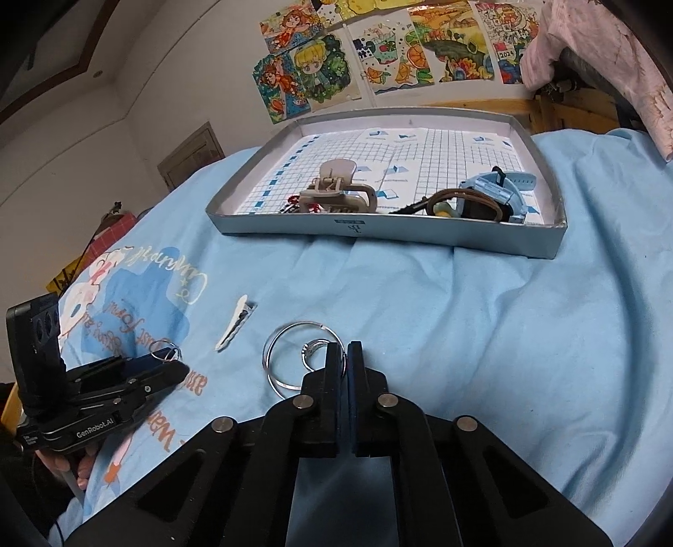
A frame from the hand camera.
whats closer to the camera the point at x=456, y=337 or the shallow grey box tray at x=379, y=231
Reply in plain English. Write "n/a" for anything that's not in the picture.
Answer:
The closer one is the point at x=456, y=337.
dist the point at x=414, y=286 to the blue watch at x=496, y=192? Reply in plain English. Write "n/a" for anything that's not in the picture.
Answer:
Around 8.6 centimetres.
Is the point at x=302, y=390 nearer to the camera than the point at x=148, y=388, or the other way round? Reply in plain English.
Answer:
Should be the point at x=302, y=390.
